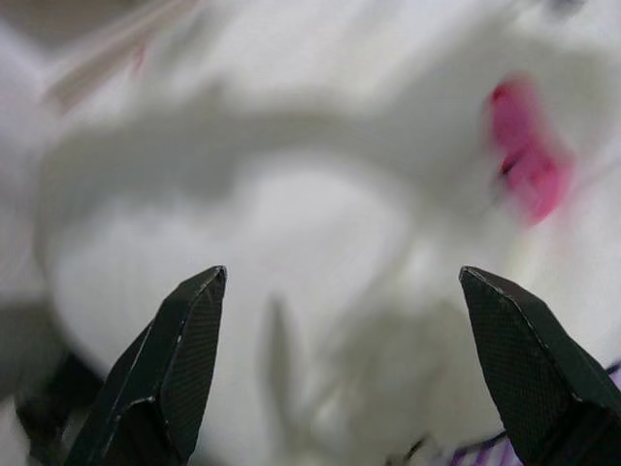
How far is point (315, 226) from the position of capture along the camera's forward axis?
0.187 metres

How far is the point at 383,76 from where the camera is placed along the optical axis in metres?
0.225

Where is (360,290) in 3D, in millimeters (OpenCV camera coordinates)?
(22, 28, 177)

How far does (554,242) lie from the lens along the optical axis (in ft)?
0.591

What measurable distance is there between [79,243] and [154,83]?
0.098 metres

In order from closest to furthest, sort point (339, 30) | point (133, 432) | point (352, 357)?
point (133, 432) < point (352, 357) < point (339, 30)

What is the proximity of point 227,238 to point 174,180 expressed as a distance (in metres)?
0.046

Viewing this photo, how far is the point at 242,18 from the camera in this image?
0.745ft

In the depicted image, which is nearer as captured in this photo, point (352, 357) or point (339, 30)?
point (352, 357)

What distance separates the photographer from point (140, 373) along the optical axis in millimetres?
70

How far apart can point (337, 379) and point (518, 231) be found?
0.108m

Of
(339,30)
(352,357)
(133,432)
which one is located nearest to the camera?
(133,432)

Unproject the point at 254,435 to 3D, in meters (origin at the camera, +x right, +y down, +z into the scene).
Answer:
(-0.026, 0.097, 0.183)

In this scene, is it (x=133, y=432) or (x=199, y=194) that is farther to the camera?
(x=199, y=194)

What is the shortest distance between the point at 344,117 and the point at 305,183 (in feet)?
0.151

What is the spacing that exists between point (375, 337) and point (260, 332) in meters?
0.052

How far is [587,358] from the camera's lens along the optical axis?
71mm

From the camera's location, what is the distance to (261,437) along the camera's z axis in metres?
0.182

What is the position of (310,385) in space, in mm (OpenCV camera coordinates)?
(0, 70, 174)

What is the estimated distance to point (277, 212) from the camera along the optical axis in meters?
0.192

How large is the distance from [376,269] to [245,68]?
0.454 feet

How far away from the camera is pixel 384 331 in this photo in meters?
0.173
